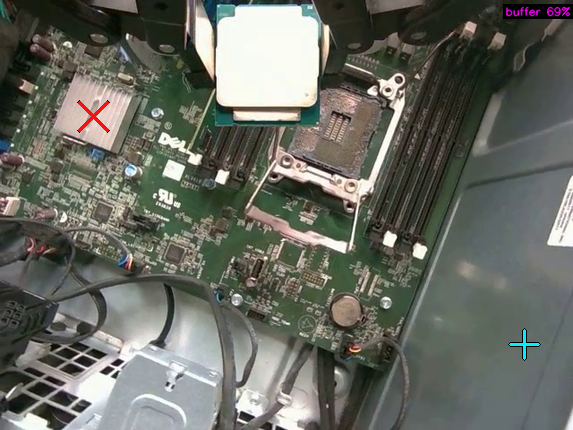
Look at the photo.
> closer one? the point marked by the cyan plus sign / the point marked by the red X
the point marked by the cyan plus sign
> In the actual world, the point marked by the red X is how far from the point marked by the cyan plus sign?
approximately 27.3 cm
